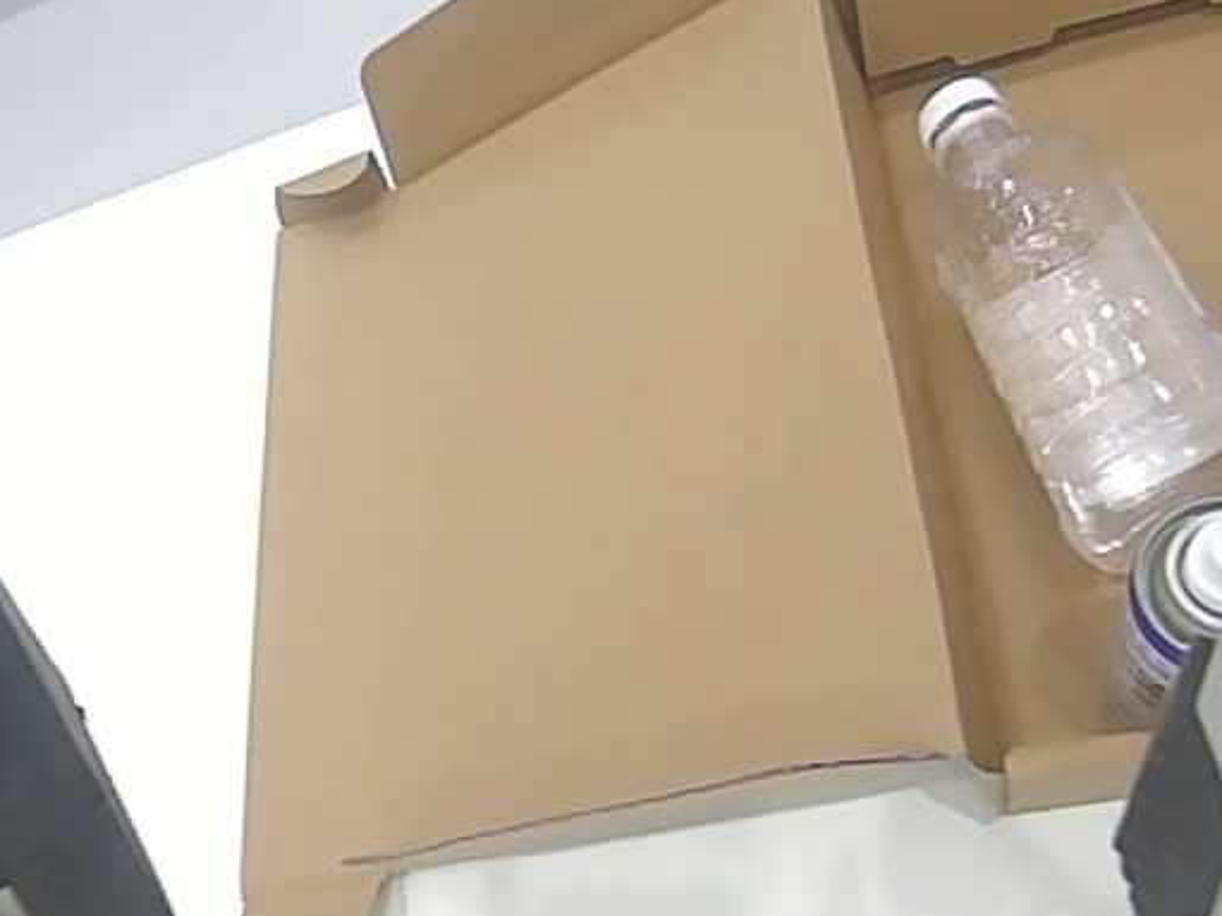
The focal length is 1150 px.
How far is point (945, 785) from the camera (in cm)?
33.3
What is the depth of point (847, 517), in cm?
34.3
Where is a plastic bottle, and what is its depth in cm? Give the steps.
Pixel: (1122, 386)
Edge pixels: (982, 352), (1173, 259)
Apparent size = √((1173 − 982)² + (352 − 259)²) = 212 px
Physical size ≈ 6.2 cm
Distance = focal length × physical size ÷ apparent size = 1150 × 6.2 ÷ 212 = 33.6 cm
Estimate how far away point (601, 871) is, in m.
0.391
